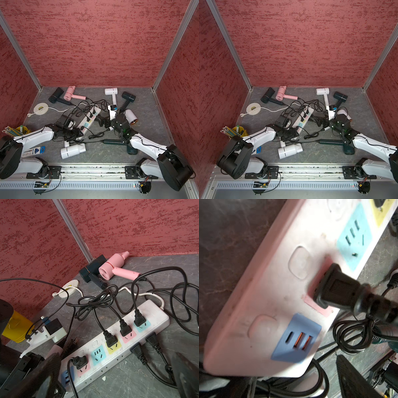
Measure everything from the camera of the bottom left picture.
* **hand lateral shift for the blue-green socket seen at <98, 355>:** 1.7 inches left
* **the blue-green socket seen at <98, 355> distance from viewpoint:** 10.4 inches
